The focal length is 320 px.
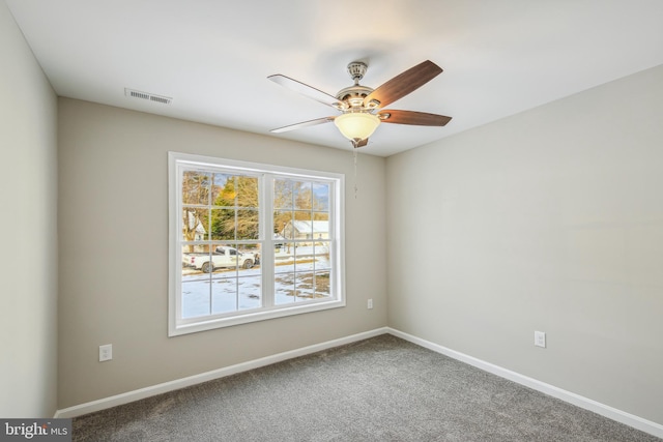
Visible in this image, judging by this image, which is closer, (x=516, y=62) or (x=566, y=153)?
(x=516, y=62)

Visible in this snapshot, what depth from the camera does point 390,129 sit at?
3420mm

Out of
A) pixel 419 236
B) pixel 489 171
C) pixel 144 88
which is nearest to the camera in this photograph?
pixel 144 88

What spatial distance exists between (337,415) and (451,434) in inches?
33.2

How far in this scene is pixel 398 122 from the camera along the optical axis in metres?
2.26

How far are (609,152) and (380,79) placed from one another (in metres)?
1.86

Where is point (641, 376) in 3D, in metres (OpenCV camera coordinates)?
(2.24, 1.12, 2.30)

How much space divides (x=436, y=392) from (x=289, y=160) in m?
2.80

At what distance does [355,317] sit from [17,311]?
3318 millimetres

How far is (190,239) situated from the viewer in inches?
126

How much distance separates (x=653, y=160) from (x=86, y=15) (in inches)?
144

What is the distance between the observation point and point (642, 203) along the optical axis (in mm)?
2305

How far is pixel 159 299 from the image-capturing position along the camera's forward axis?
2.91m

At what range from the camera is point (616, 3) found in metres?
1.60

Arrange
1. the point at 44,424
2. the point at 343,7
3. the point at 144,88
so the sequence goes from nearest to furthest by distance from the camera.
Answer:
the point at 343,7, the point at 44,424, the point at 144,88

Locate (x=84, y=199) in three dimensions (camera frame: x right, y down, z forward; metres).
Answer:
(-2.03, -0.18, 2.62)

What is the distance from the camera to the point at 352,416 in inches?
98.6

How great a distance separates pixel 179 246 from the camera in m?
3.10

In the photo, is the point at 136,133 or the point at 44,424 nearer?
the point at 44,424

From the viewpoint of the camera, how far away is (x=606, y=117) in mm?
2475

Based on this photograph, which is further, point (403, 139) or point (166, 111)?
point (403, 139)

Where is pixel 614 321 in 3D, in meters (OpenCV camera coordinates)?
(2.16, 0.76, 2.43)

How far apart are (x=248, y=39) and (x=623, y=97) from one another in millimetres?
2721
